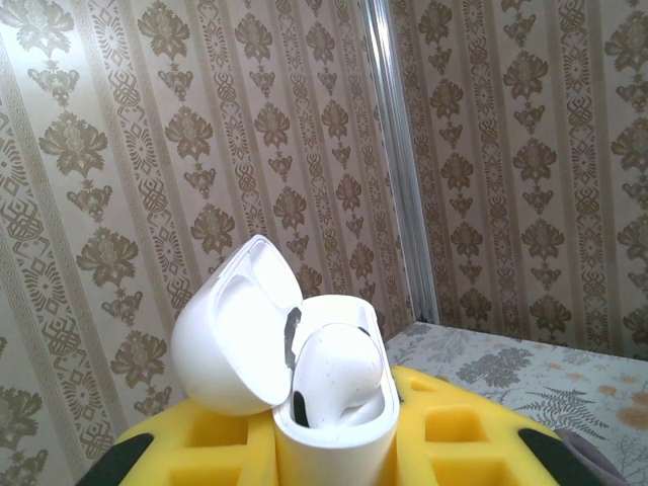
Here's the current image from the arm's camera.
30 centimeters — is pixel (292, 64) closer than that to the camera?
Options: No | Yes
No
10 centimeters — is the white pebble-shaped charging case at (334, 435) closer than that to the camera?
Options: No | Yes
Yes
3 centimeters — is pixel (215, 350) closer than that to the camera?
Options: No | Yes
No
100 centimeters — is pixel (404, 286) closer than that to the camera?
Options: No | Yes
Yes
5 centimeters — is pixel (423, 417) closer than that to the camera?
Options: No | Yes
No
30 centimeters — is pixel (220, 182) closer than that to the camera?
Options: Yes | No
No
